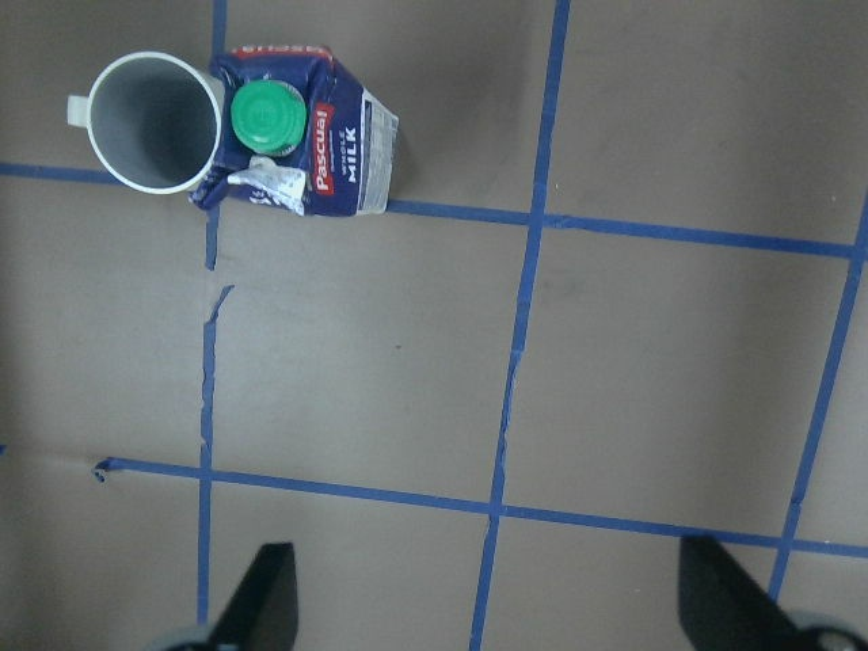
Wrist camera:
> The milk seen at (300, 151) relative to the end effector axis, up/down, as seen from the wrist camera?
A) up by 121 mm
B) down by 121 mm
A)
> What vertical offset, in the gripper frame, lies between the cup seen at (156, 122) and the gripper's approach axis?
A) up by 169 mm
B) down by 169 mm
A)
> Does the end effector need a leftward or rightward shift to align with the milk seen at (300, 151)?
A) left
B) right
A)
> How far in front of the tool tip does the cup seen at (156, 122) sit along the tool axis, ignoring sideways offset?
A) 308 mm
B) 205 mm
A)
> Is the cup seen at (156, 122) to the gripper's left or to its right?
A) right
B) left
B)
> Determine the axial distance between the fingertips and the milk seen at (300, 151).
A) 132 mm
B) 283 mm
C) 606 mm
A)
